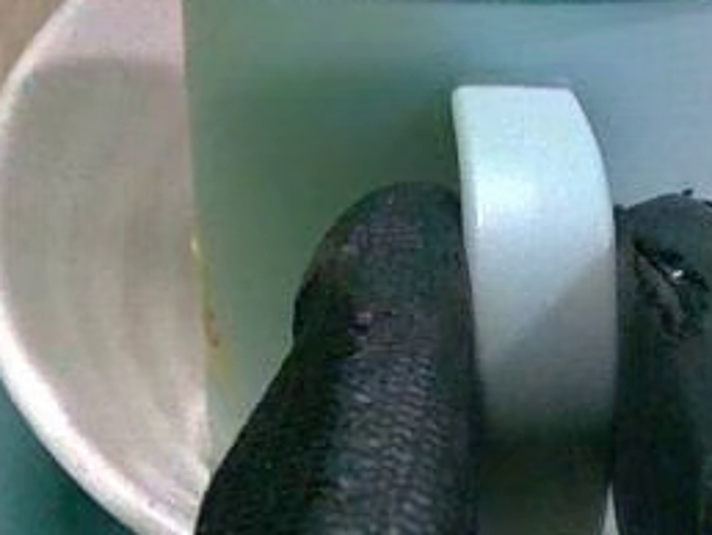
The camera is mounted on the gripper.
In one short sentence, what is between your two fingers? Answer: A pale, curved handle is between your two fingers.
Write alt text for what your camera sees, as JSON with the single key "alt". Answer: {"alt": "Close-up of two dark textured gripper fingers on either side of a pale handle, with a round pale dish behind"}
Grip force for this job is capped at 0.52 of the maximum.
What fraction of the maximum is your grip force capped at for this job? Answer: 0.52 of the maximum
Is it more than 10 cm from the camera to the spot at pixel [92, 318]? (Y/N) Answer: Y
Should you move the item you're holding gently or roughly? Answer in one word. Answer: Gently
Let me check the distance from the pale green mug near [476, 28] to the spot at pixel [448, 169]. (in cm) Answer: 1.3 cm
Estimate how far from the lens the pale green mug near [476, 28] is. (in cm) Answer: 10.1 cm
